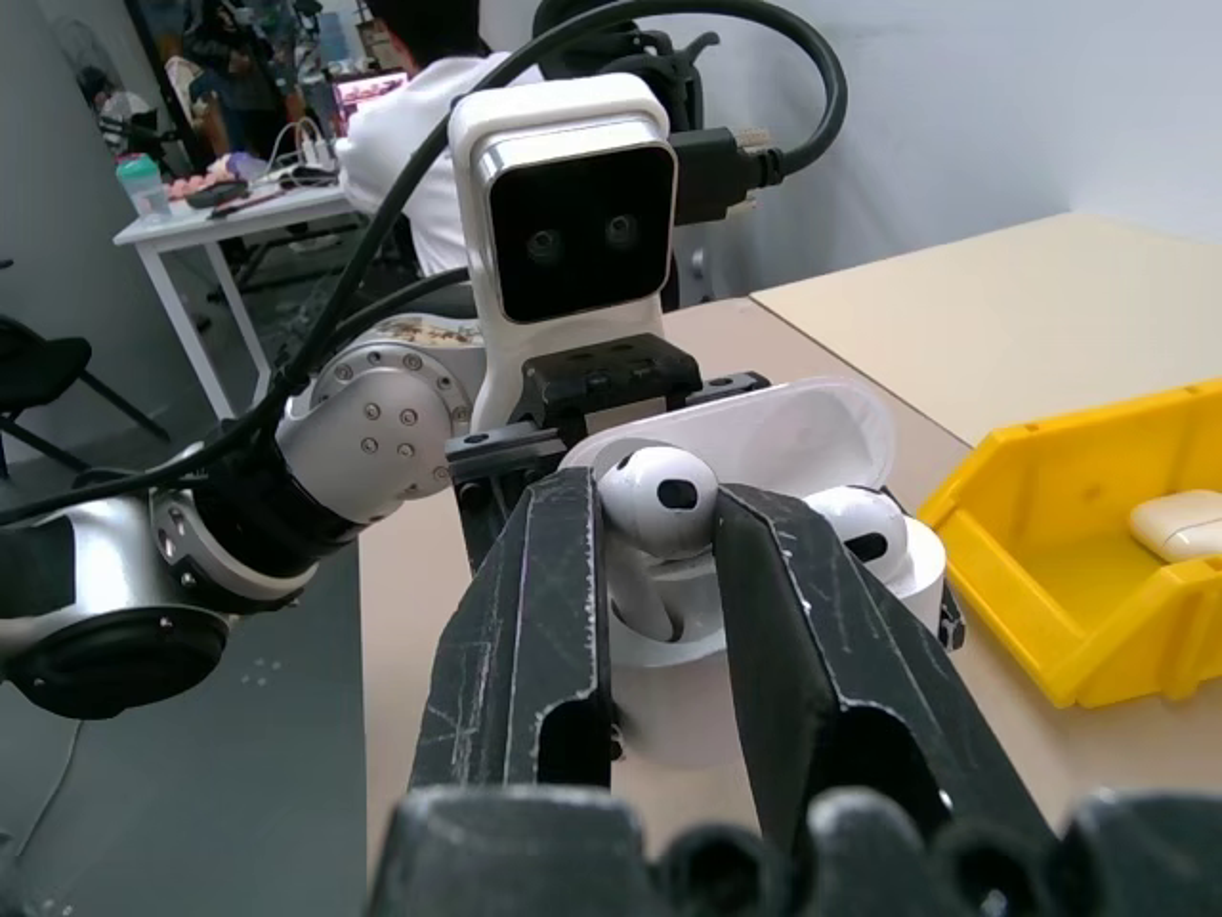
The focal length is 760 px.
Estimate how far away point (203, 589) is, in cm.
28.5
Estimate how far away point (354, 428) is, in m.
0.252
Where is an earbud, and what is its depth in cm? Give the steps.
Pixel: (867, 520)
Opposite edges: (836, 487), (904, 560)
Apparent span = √((904 − 836)² + (560 − 487)²) = 100 px
Physical span ≈ 1.5 cm
Distance from the camera = focal length × physical span / apparent span = 760 × 1.5 / 100 = 11.4 cm
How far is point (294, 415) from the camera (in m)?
0.255
